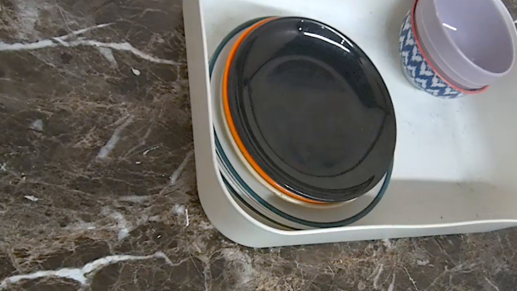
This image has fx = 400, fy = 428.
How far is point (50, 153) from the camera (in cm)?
27.8
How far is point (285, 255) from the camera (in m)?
0.33
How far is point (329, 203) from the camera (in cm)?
30.6
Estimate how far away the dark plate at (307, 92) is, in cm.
30.1
